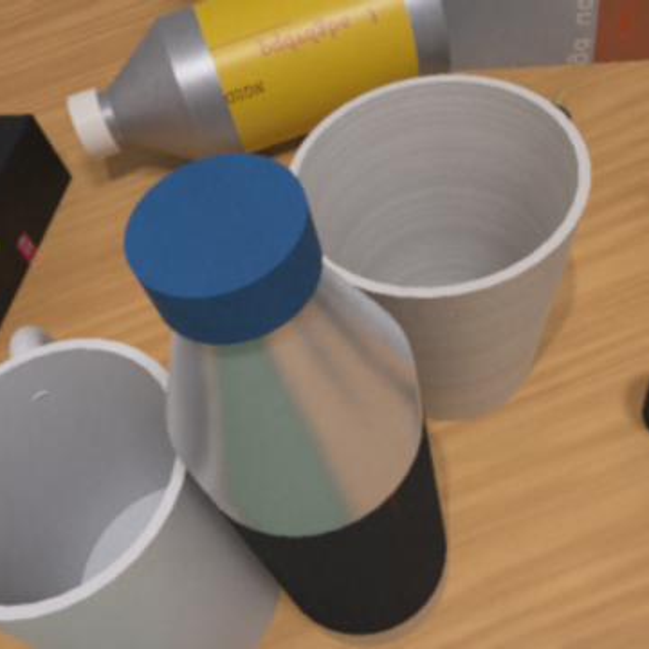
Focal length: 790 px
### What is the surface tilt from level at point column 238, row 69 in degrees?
51

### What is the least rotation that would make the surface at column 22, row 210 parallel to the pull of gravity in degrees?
0

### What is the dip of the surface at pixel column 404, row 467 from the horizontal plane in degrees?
90

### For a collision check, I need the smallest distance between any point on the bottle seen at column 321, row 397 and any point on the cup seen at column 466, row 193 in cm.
1.6

